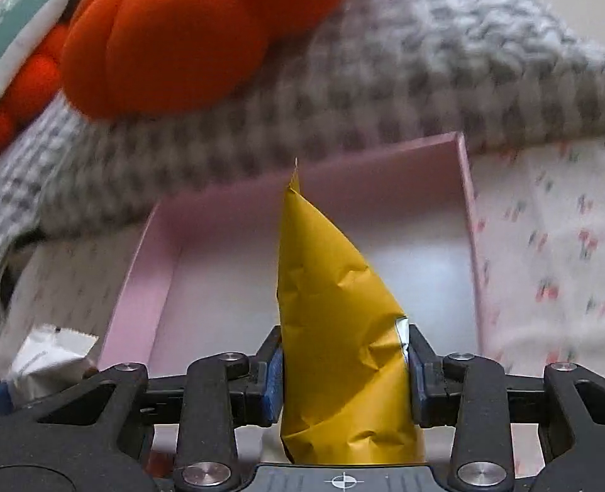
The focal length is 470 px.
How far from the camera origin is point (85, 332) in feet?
1.339

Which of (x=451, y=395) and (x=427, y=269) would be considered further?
(x=427, y=269)

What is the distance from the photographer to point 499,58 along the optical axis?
0.980 ft

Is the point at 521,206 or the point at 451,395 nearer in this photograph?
the point at 451,395

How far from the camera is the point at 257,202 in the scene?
1.177ft

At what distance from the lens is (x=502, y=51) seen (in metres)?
0.299

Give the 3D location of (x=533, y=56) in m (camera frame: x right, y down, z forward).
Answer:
(0.166, -0.137, 0.290)

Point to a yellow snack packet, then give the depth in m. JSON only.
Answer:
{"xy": [338, 324], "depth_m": 0.115}

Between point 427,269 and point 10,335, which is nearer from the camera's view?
point 427,269

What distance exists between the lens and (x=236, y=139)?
0.387m

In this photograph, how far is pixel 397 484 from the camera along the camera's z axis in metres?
0.056

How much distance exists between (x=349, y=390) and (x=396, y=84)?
0.892 feet

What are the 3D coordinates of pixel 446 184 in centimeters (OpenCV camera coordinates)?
(9.8, -4.1, 30.7)

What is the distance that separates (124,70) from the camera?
1.135 feet

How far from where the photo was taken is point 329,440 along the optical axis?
0.108 m

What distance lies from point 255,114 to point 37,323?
0.327 metres

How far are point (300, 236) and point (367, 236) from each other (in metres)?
0.211

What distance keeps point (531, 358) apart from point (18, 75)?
0.791m

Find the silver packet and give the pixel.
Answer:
[48, 356]
